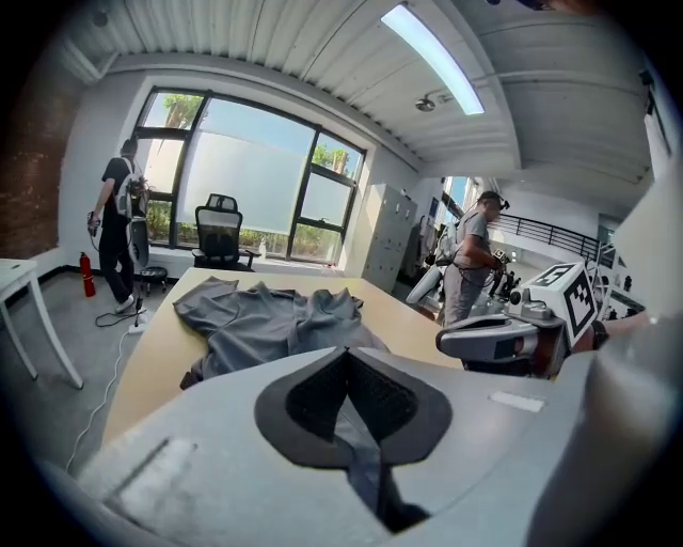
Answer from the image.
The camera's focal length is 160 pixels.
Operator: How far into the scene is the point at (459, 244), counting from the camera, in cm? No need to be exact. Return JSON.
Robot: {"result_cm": 111}
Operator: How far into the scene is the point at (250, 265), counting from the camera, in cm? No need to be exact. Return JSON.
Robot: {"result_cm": 159}
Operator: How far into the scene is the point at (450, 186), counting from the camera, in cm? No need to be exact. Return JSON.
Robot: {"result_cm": 389}
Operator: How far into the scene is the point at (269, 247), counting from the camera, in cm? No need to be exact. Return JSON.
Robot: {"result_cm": 230}
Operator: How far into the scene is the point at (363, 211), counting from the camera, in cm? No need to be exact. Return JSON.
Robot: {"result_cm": 243}
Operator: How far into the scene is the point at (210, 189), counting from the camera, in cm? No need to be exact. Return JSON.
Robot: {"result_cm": 162}
